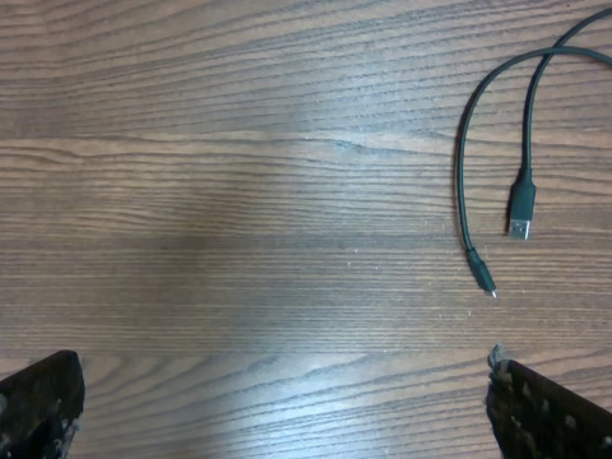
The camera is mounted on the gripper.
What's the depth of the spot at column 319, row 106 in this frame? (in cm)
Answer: Around 28.8 centimetres.
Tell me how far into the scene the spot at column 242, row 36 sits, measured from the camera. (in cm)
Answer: Around 28.0 centimetres.
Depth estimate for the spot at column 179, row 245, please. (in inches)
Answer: Around 11.7 inches.
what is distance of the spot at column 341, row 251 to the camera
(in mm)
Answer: Around 303 millimetres.
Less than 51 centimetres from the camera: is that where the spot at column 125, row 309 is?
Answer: Yep.
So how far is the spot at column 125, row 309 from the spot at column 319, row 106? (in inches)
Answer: Around 8.0 inches.
